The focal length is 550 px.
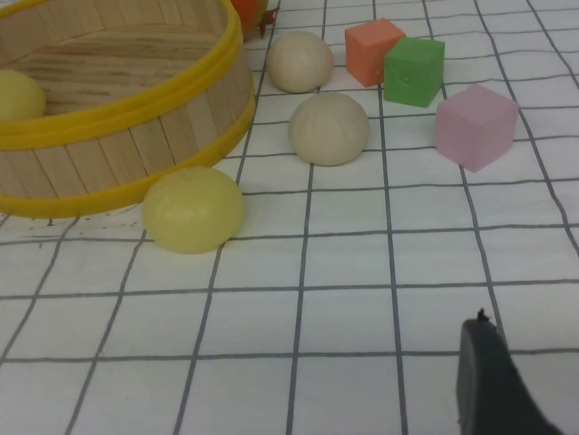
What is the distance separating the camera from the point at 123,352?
271mm

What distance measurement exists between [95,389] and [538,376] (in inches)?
7.82

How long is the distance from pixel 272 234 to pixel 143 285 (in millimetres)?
74

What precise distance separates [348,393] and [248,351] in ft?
0.168

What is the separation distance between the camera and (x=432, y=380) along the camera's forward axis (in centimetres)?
23.5

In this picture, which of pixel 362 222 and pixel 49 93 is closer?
pixel 362 222

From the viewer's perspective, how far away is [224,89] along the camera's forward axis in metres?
0.364

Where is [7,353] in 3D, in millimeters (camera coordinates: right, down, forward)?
(-141, 68, 284)

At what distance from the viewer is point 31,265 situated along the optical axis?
1.067 feet

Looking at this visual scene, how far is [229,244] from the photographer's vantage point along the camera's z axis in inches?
12.14

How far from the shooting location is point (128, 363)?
0.871ft

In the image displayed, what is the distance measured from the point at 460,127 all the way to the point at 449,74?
0.396 feet

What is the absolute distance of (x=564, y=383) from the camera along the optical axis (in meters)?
0.225

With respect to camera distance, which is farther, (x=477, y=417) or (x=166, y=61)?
(x=166, y=61)

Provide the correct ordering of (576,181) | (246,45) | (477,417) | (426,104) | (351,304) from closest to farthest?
(477,417), (351,304), (576,181), (426,104), (246,45)

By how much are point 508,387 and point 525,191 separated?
0.247m

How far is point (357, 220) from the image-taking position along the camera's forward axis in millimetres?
304

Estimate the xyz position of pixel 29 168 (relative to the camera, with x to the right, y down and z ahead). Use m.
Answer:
(-0.149, -0.028, 0.328)

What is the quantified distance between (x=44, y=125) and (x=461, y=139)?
235 mm

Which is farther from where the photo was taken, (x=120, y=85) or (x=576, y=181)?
(x=120, y=85)

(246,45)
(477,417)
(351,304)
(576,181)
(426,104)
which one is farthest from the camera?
(246,45)

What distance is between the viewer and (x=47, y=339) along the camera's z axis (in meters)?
0.285

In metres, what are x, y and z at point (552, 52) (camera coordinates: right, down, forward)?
(0.204, -0.128, 0.417)
